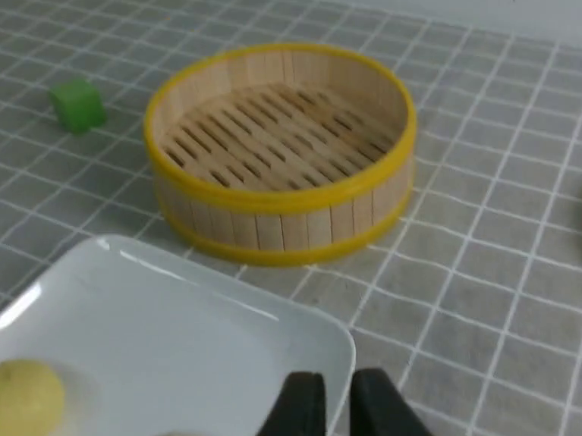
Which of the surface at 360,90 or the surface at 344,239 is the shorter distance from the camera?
The surface at 344,239, I think.
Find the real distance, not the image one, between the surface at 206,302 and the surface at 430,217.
They're about 0.193 meters apart.
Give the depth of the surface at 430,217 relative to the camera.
Depth: 0.551 meters.
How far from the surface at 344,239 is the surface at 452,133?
Roughly 0.190 meters in a straight line.
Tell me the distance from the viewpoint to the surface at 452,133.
The surface at 452,133 sits about 0.636 meters away.
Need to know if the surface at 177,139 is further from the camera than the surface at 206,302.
yes
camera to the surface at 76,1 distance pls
It's roughly 0.899 meters from the lens.
